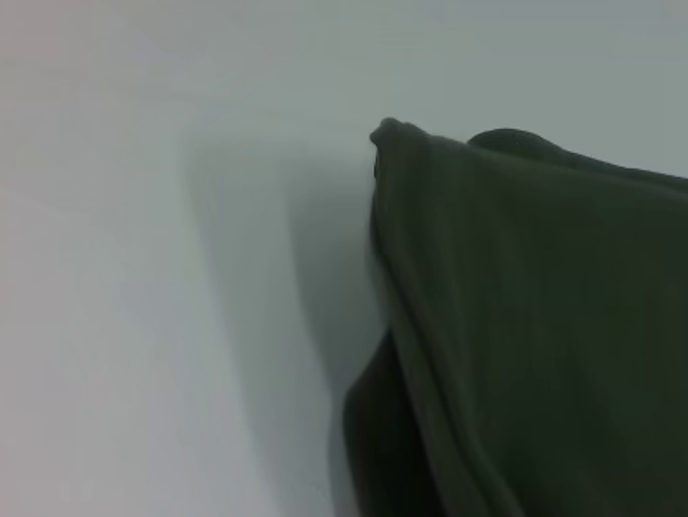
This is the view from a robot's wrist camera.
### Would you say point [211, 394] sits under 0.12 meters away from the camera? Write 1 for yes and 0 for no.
0

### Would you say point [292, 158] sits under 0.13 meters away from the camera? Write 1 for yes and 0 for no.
0

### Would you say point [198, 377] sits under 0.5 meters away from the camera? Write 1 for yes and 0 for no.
1

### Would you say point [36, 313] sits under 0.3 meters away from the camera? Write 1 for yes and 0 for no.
1

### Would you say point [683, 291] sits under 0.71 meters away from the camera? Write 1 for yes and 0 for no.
1

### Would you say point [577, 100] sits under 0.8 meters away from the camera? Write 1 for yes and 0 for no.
1

